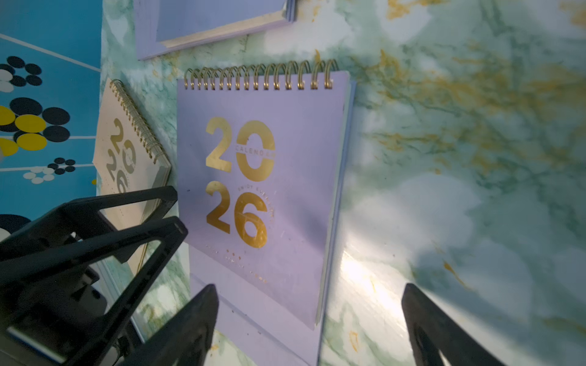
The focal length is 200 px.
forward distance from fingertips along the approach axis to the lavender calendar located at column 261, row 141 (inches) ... 3
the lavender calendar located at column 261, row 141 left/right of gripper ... left
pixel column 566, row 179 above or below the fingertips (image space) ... above
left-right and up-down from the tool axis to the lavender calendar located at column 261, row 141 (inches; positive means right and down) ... -1, -2
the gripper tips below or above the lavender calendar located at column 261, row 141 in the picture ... below
